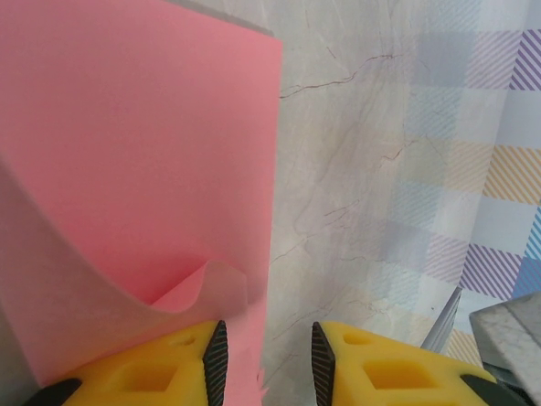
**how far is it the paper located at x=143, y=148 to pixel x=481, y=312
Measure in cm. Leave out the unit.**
10.3

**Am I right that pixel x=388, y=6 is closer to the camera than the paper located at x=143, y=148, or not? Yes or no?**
No

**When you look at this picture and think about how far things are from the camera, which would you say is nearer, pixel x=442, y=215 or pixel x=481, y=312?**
pixel x=481, y=312

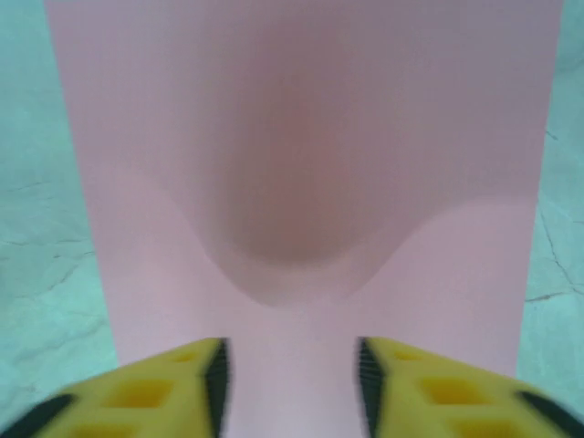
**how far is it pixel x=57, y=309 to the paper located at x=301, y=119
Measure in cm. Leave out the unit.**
14.3

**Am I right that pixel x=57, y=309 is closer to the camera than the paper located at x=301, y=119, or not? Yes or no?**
No

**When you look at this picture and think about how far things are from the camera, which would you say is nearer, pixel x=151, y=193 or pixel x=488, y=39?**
pixel x=488, y=39

